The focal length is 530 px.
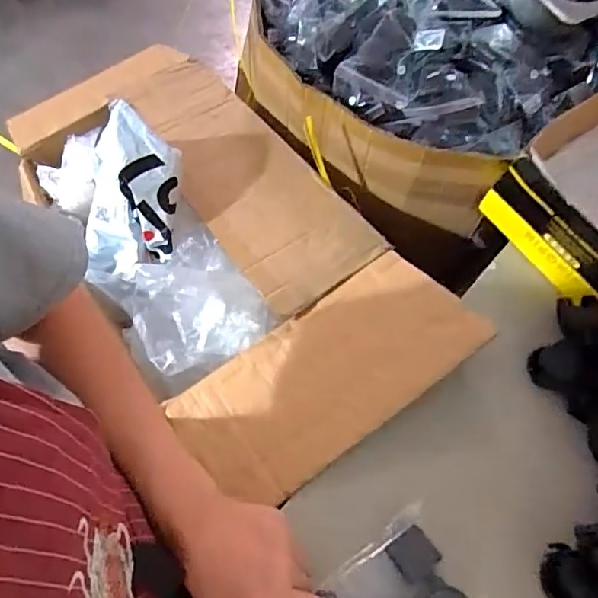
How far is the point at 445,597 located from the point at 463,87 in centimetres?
53.9

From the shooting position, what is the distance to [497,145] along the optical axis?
66.4cm

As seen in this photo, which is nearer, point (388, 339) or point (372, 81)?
point (388, 339)

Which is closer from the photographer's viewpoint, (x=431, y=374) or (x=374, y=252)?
(x=431, y=374)

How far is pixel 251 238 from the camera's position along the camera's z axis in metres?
0.658

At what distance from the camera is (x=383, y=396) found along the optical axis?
1.753 feet

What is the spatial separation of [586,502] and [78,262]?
0.505 metres

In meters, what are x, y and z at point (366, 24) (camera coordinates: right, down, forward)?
(0.086, -0.360, 0.686)

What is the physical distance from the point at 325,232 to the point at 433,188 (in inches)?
6.14

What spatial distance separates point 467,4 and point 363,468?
60.0cm

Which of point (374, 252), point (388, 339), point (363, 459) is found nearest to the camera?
point (363, 459)

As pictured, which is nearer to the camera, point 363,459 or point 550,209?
point 363,459

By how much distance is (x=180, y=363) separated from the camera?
64.2cm

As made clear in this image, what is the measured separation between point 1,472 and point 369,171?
603 mm

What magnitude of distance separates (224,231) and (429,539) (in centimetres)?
39.3

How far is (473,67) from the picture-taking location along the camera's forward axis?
0.663 meters

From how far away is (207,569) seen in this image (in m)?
0.393

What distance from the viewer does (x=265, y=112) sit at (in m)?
0.807

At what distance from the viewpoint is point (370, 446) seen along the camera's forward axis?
0.522 meters

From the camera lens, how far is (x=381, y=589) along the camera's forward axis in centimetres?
46.5

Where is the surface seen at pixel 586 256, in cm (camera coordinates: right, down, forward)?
(28.7, -4.6, 57.6)

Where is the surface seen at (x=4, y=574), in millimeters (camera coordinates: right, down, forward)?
(-116, 107, 203)

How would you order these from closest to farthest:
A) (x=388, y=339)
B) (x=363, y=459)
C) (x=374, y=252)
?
(x=363, y=459) → (x=388, y=339) → (x=374, y=252)
